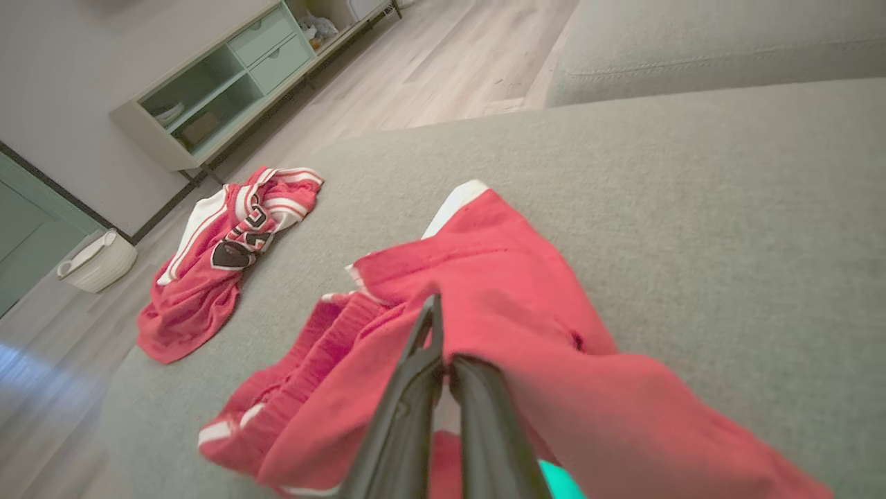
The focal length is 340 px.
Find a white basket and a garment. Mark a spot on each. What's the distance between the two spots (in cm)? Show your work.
White basket: at (102, 262), depth ≈ 151.5 cm
Garment: at (235, 222), depth ≈ 35.9 cm
Gap across the image ≈ 134.7 cm
Depth gap = 151.5 - 35.9 = 115.6 cm
Straight-line distance = sqrt(gap across the image^2 + depth gap^2) = sqrt(134.7^2 + 115.6^2) = 177.5 cm
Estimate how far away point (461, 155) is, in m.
0.336
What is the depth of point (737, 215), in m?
0.179
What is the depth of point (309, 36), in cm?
216.8
